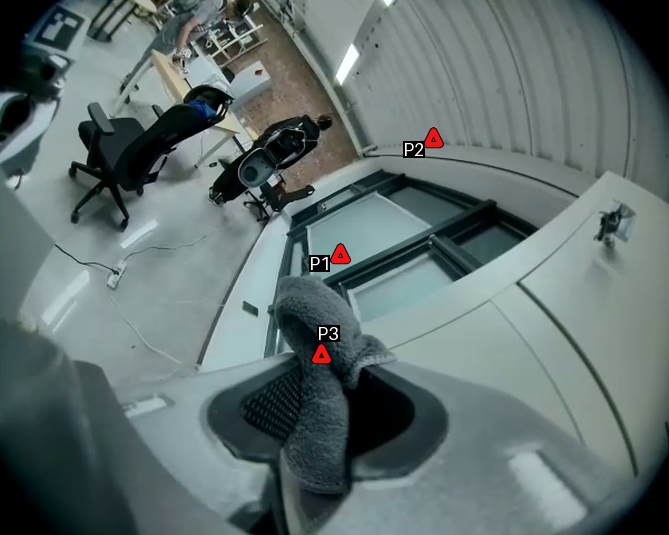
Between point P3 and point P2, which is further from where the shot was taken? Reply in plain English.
Comparing how far point P2 and point P3 are from the camera, the farther is point P2.
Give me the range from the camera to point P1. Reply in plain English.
The depth of point P1 is 1.81 meters.
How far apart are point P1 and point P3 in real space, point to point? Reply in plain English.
The Euclidean distance from point P1 to point P3 measures 1.74 meters.
